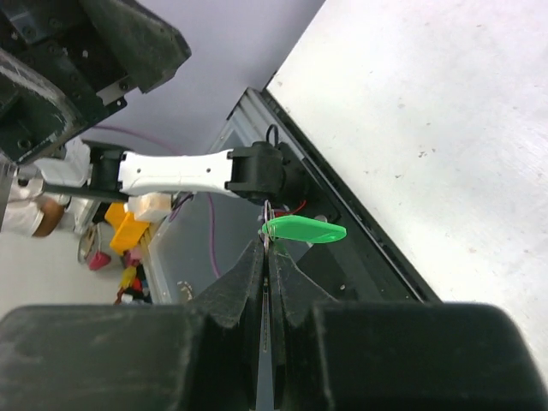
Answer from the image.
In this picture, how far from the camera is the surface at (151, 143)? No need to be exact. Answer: 756 mm
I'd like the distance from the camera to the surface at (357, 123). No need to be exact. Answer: 541 mm
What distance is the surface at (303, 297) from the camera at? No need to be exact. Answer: 83 mm
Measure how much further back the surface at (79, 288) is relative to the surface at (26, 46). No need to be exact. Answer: 2262 mm
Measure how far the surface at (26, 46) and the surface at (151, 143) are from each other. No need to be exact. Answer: 579 mm
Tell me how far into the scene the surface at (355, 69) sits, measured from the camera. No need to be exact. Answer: 559 mm
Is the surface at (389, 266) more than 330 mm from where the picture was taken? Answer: yep
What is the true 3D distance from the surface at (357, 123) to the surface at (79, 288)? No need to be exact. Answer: 2577 mm
